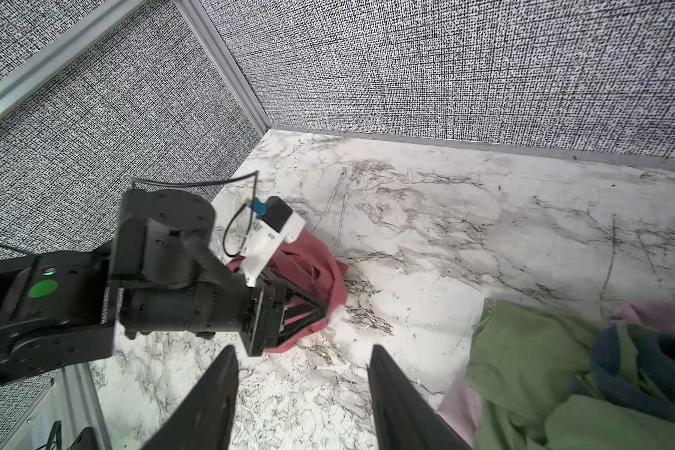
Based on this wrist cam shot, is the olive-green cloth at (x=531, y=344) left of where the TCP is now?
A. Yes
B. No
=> B
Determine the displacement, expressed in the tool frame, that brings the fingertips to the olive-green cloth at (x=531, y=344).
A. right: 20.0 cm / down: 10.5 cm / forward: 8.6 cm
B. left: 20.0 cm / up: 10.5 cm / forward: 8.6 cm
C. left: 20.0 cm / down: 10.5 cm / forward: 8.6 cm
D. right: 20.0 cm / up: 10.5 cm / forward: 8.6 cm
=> A
